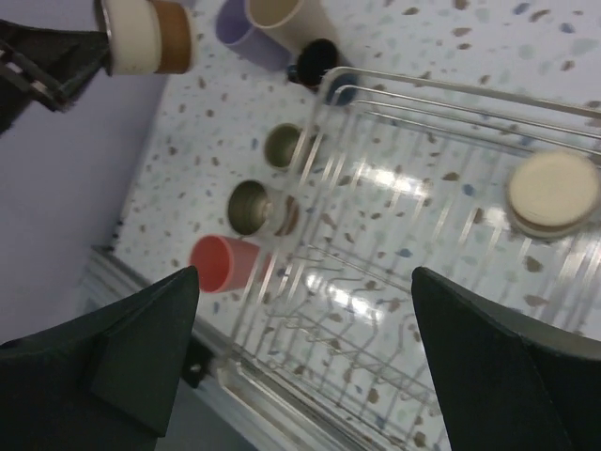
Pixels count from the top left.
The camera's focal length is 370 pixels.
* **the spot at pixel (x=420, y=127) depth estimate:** 18.5 inches
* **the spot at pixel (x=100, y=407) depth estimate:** 3.1 inches
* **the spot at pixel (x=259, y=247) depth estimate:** 21.8 inches
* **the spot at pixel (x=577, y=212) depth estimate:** 11.4 inches
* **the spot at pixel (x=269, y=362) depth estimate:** 21.5 inches
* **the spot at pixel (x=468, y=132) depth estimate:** 17.4 inches
